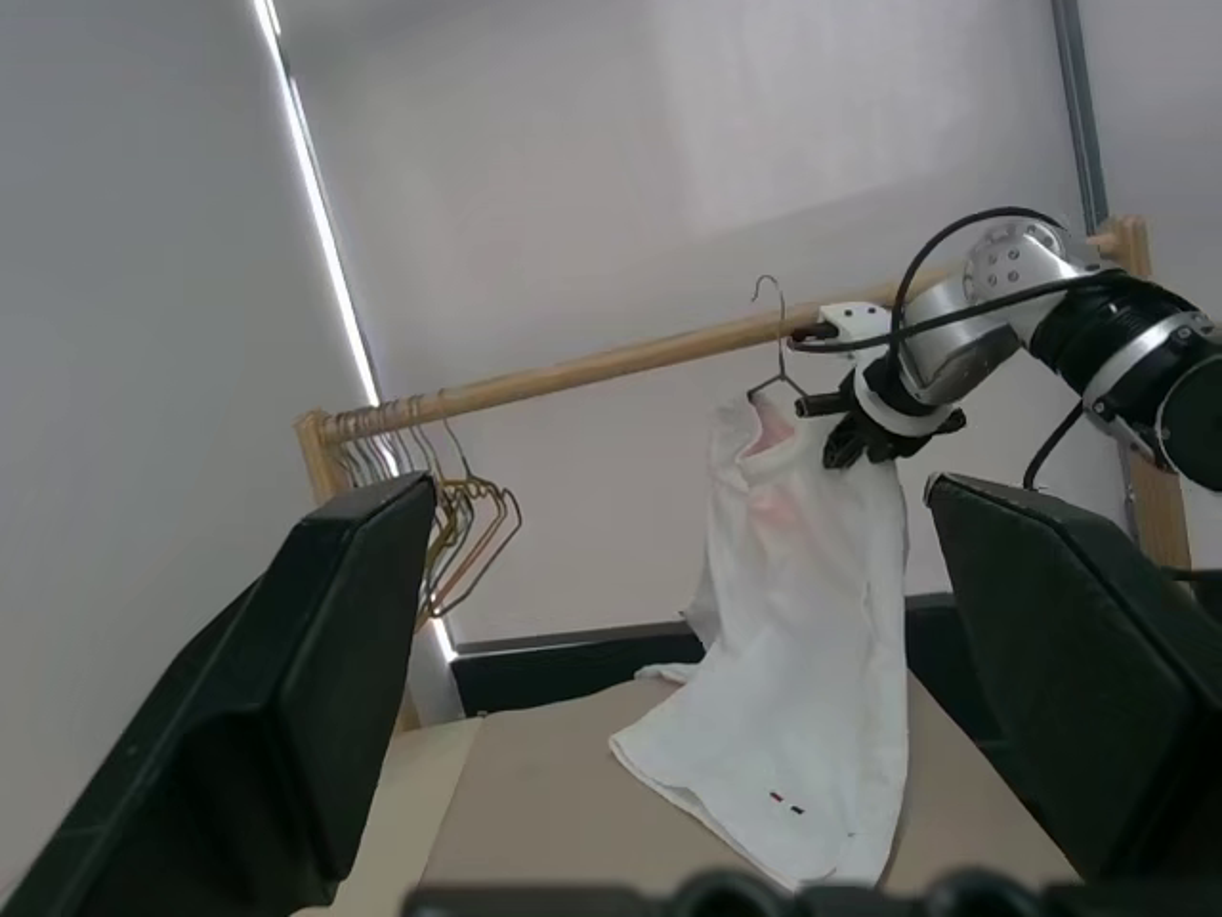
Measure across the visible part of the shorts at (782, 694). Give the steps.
True span: about 28.4 cm
Endpoints: (735, 844), (854, 467)
Apparent span = sqrt((854 - 735)^2 + (844 - 467)^2) = 395 px
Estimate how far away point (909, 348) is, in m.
0.46
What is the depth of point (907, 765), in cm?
50.6
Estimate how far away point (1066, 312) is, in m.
0.38
